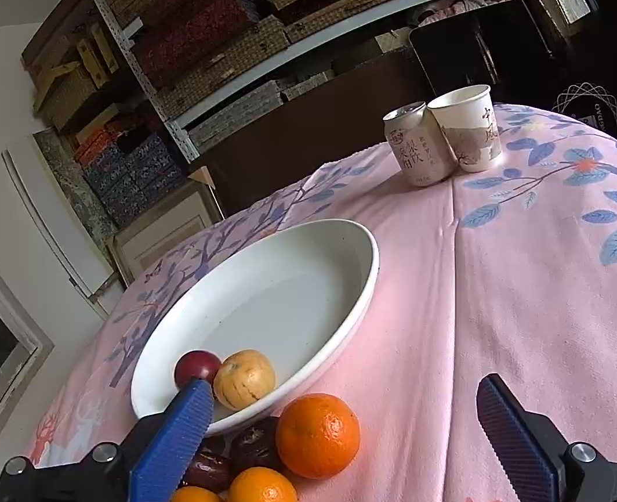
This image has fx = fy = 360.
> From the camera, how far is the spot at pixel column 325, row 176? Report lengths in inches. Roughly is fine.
24 in
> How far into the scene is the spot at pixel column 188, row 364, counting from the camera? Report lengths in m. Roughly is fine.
0.25 m
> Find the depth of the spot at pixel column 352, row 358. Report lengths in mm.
231 mm
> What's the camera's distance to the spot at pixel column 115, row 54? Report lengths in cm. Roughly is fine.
121 cm
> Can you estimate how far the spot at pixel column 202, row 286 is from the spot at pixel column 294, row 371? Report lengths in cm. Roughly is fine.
20 cm
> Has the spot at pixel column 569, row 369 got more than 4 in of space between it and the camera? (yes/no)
Yes
